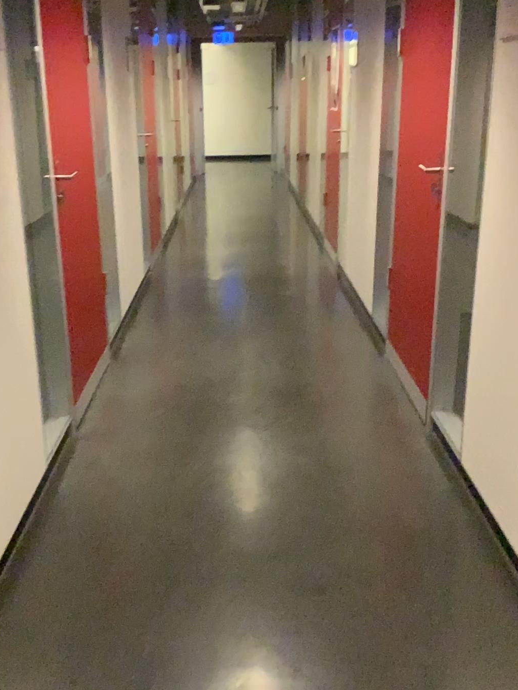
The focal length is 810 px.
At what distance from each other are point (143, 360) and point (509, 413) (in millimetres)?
2362

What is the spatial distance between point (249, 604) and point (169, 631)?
25 cm

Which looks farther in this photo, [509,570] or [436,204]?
[436,204]

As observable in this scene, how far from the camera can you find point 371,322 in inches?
180

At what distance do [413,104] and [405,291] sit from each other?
82 cm

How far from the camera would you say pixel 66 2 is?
338cm

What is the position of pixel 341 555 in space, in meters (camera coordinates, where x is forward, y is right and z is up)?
(2.51, 0.25, -0.65)

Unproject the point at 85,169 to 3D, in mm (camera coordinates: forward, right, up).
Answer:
(3644, -782, 790)

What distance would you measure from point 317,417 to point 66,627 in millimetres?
1651

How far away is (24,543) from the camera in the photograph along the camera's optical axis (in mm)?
2558

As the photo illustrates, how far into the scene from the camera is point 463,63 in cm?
290

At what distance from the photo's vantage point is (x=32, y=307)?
2.84m

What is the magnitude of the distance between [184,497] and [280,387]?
3.82 feet

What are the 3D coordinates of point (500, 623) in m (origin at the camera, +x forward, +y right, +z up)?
(2.18, 0.65, -0.75)

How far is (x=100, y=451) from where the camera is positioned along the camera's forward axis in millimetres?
3230

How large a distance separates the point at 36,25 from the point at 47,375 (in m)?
1.27

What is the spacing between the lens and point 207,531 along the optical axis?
2638 mm

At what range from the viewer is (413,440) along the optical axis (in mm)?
3297

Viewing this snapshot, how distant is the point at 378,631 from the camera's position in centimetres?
215
